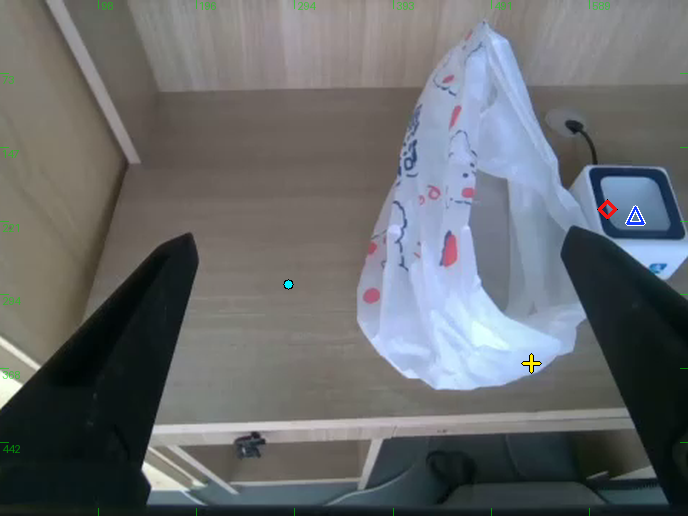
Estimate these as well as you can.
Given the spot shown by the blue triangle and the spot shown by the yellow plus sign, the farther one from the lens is the spot shown by the blue triangle.
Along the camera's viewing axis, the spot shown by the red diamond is 506 millimeters out.
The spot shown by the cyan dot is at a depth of 508 millimeters.
